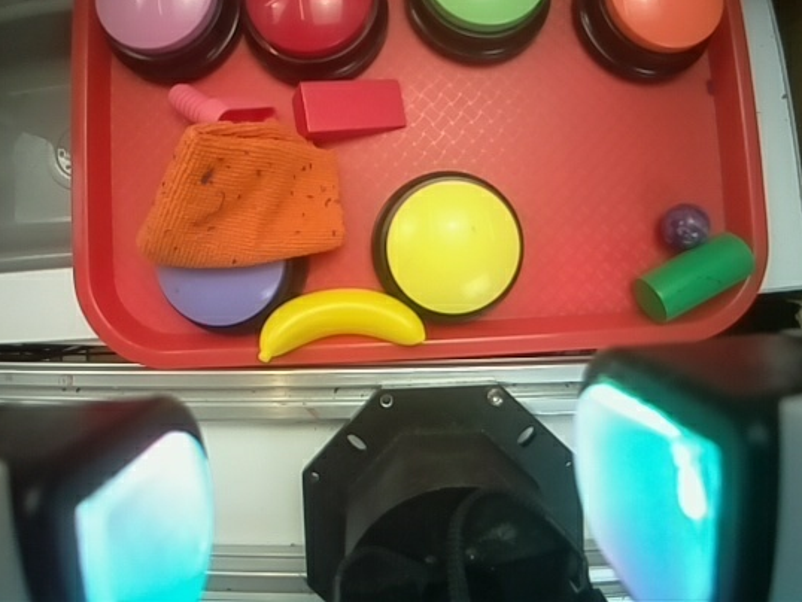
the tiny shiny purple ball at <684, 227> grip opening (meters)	0.027
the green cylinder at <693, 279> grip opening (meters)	0.029
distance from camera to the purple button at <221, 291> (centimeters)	27.8
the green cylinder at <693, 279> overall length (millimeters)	69
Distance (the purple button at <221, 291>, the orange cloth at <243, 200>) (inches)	2.6
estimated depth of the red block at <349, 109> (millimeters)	293
